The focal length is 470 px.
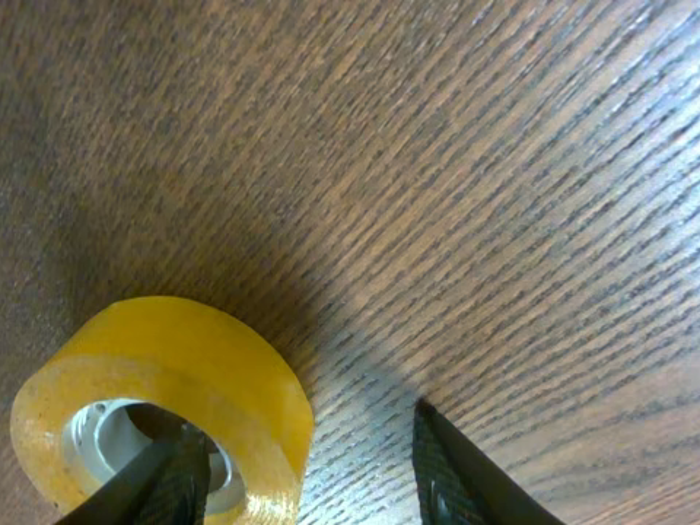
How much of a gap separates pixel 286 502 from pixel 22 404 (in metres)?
0.05

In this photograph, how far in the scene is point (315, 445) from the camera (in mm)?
105

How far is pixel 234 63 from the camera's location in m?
0.07

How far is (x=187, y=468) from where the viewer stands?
7.7cm

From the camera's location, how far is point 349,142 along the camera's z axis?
0.08 m

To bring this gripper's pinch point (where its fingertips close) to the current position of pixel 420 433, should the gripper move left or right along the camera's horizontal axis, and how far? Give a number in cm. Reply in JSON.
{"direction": "right", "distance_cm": 2.1}

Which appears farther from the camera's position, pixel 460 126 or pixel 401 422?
pixel 401 422

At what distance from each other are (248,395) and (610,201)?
0.07m

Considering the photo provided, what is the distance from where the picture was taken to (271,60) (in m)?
0.07

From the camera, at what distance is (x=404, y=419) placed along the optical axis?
9.9 cm

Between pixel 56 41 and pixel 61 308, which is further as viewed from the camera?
pixel 61 308

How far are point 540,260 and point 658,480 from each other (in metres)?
0.06

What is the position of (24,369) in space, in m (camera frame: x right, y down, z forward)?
(-0.077, 0.025, 0.105)

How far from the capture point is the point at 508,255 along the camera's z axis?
0.268ft

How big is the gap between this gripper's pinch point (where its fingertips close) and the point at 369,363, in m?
0.02

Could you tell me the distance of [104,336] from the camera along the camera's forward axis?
0.08 meters

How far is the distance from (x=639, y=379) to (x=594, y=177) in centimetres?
4.0

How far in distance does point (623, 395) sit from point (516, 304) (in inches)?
1.12

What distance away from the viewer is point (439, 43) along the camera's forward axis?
69mm

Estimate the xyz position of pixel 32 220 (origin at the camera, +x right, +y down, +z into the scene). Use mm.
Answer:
(-62, -8, 88)

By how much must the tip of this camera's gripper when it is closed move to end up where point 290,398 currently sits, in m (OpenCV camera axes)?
(-0.004, -0.009, -0.005)

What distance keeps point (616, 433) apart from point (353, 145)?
75mm

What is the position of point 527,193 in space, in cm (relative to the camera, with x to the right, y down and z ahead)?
(2.8, -1.1, 7.7)
